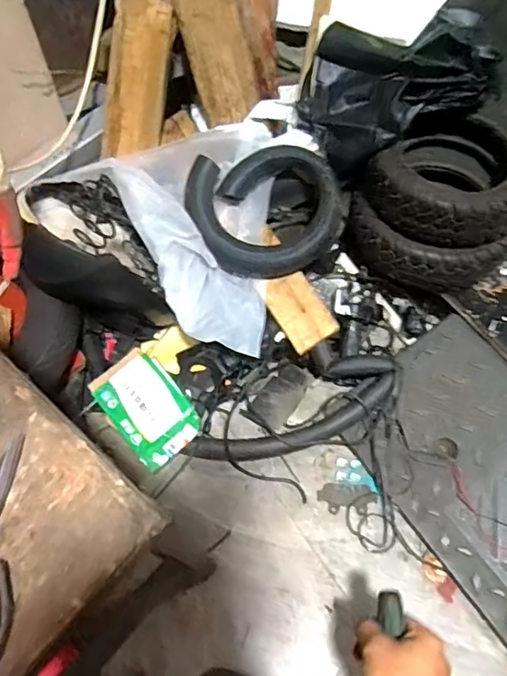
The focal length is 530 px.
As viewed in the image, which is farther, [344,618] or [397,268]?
[397,268]

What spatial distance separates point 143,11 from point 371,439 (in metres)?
0.704

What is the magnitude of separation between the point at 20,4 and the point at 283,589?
844 mm

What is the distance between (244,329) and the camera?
771 millimetres

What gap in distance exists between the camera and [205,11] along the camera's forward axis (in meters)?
0.765

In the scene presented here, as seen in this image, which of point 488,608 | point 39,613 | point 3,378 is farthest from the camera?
point 488,608

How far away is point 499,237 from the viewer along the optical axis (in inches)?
29.76

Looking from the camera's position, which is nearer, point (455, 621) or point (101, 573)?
point (101, 573)

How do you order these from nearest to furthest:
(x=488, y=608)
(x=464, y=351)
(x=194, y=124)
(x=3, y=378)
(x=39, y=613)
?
(x=39, y=613) → (x=3, y=378) → (x=488, y=608) → (x=464, y=351) → (x=194, y=124)

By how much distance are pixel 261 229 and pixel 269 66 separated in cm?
27.1

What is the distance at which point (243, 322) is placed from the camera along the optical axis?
77.6cm

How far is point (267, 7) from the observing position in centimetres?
82.0

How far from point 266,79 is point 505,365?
564mm

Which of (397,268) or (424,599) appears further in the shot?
(397,268)

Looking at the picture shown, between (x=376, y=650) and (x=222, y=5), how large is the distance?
82.7 cm

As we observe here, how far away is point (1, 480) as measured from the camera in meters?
0.383

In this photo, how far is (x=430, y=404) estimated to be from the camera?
771 mm

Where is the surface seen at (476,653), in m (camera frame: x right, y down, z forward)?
(0.278, 0.393, 0.671)

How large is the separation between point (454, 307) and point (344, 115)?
33.6 cm

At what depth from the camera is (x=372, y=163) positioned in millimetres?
752

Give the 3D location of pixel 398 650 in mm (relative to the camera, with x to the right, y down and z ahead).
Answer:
(137, 294, 506)

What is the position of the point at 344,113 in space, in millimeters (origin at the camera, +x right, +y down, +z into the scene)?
(135, -331, 776)

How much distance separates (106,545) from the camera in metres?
0.369
